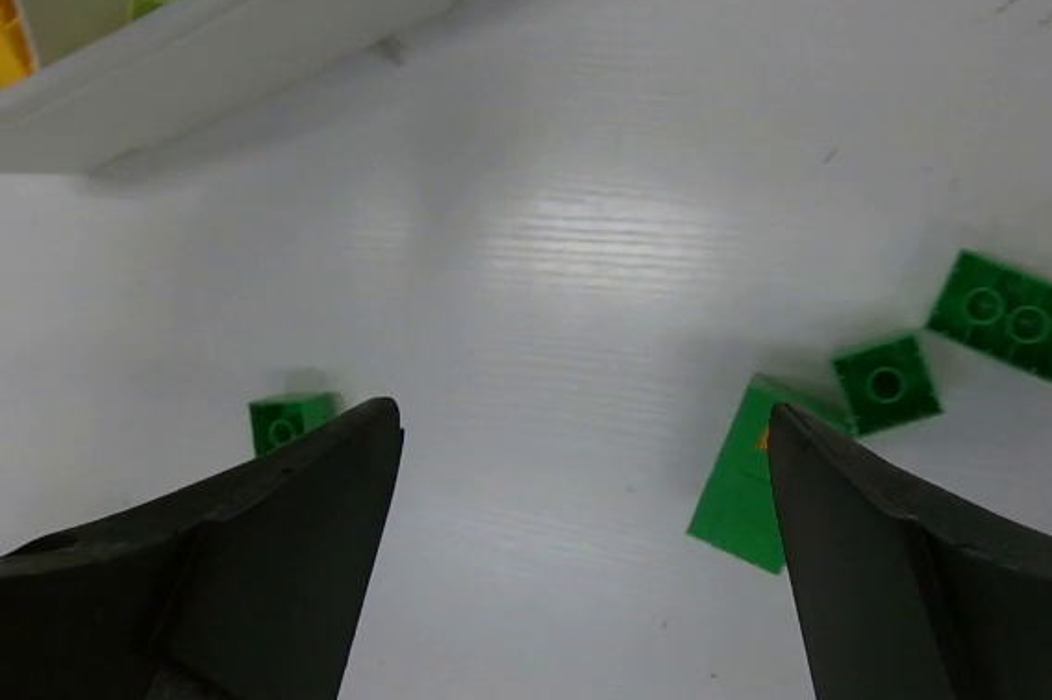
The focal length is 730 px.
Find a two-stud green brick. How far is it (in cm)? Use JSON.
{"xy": [1010, 312], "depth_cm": 25.2}
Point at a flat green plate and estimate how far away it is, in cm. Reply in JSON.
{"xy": [741, 482], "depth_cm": 27.2}
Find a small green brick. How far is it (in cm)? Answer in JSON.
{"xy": [888, 382], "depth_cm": 26.6}
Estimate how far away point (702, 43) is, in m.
0.291
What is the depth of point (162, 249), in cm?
36.9
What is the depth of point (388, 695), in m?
0.359
